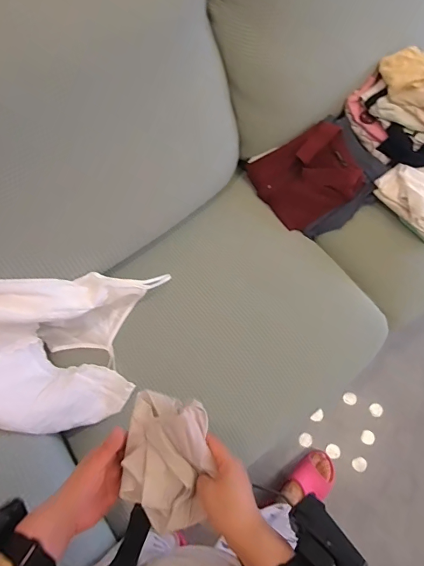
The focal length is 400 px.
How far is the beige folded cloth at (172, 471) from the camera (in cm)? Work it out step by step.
Opposite edges: (180, 401), (155, 531)
Physical size ≈ 16.3 cm
Size in the image = √((180 − 155)² + (531 − 401)²) = 132 px
Depth = focal length × physical size ÷ size in the image = 400 × 16.3 ÷ 132 = 49.4 cm
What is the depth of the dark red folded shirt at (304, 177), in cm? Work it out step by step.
Opposite edges: (257, 195), (347, 145)
Physical size ≈ 25.9 cm
Size in the image = √((347 − 257)² + (195 − 145)²) = 103 px
Depth = focal length × physical size ÷ size in the image = 400 × 25.9 ÷ 103 = 100.6 cm
